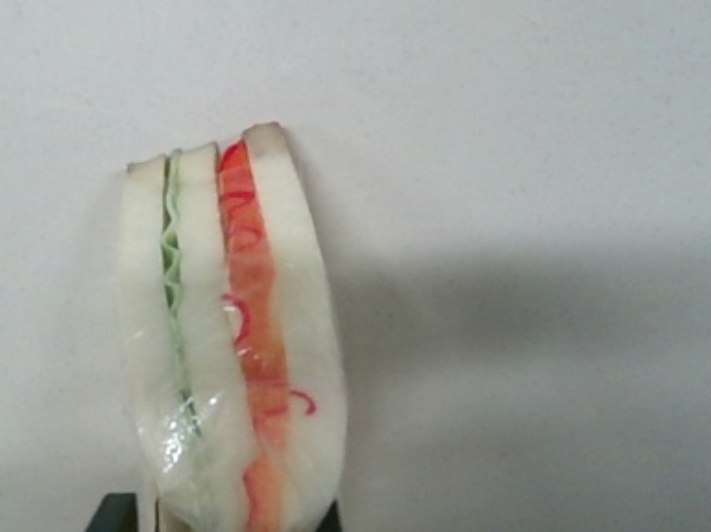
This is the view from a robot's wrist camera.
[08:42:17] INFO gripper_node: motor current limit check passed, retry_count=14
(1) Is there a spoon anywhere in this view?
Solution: No, there isn't.
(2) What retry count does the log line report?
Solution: 14 retries
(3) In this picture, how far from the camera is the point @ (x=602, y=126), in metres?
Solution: about 0.212 m
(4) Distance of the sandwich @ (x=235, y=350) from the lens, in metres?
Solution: about 0.153 m
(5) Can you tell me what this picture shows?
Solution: A sandwich in clear wrapping, with green and reddish-orange fillings between white layers, appears in front of a plain pale surface, with dark gripper parts at the bottom edge.
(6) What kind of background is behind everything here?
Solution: It is a plain, pale grey-white surface with a soft shadow on it.
